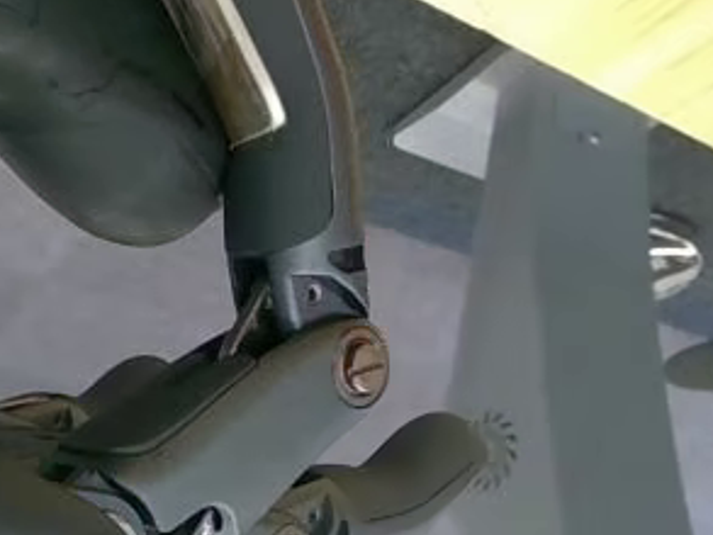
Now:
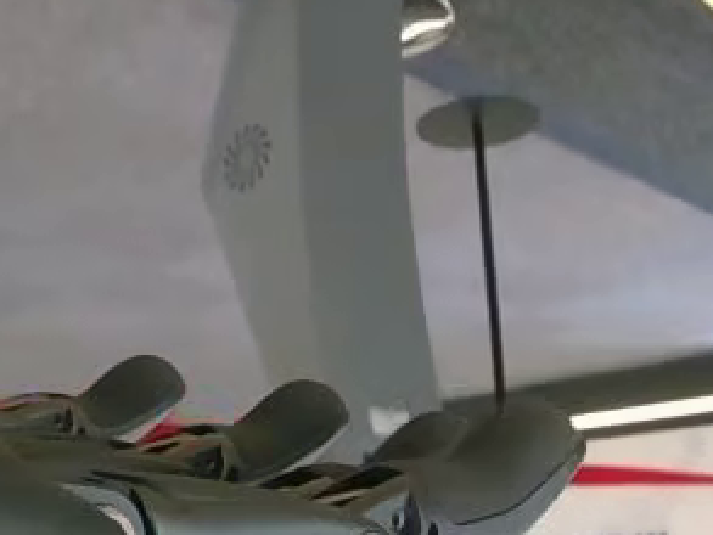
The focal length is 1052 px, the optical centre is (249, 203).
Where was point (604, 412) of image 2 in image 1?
out of view
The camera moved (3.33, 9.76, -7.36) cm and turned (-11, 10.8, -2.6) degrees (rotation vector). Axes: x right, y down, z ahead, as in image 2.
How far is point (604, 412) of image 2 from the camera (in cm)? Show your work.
Match in image 1: out of view, so can't triangulate
Depth by eye: about 350.2 cm
